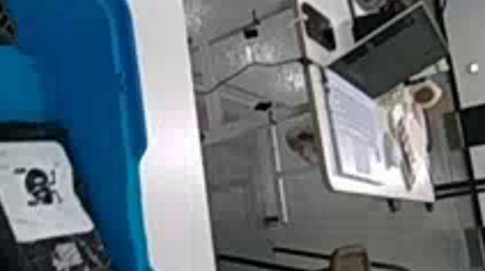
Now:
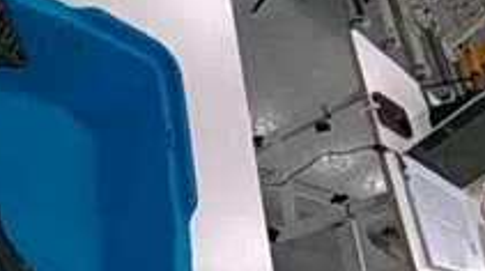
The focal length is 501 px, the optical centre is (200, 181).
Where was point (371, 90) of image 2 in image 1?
[301, 1]
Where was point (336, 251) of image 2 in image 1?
[255, 152]
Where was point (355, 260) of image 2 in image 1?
[271, 160]
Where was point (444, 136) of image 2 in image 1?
[365, 52]
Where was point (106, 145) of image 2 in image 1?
[54, 81]
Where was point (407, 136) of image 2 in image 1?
[331, 49]
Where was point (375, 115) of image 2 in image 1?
[303, 28]
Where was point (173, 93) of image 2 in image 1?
[123, 33]
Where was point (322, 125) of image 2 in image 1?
[251, 31]
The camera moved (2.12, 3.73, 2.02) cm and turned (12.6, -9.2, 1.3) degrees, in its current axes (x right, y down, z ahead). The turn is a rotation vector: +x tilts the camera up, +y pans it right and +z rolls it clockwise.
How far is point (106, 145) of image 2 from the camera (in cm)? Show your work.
In image 1: (54, 81)
Lens distortion: small
Corrected for the turn = (54, 81) rotated by (-12.6, 9.2, -1.3) degrees = (139, 196)
Disparity in y = 196 − 145 = 51 px
Pixels from centre = 196 − 181 = 15 px
Depth = (focal length × move down − pixels from centre × move ahead) / disparity = (501 × 3.73 − 15 × 2.02) / 51 = (1868.73 − 30.3) / 51 = 1838.43 / 51 = 36.0 cm
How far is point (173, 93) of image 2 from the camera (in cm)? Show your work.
In image 1: (123, 33)
Lens distortion: small
Corrected for the turn = (123, 33) rotated by (-12.6, 9.2, -1.3) degrees = (204, 149)
Disparity in y = 149 − 93 = 56 px
Pixels from centre = 149 − 181 = -32 px
Depth = (focal length × move down − pixels from centre × move ahead) / disparity = (501 × 3.73 − (-32) × 2.02) / 56 = (1868.73 − (-64.64)) / 56 = 1933.37 / 56 = 34.5 cm
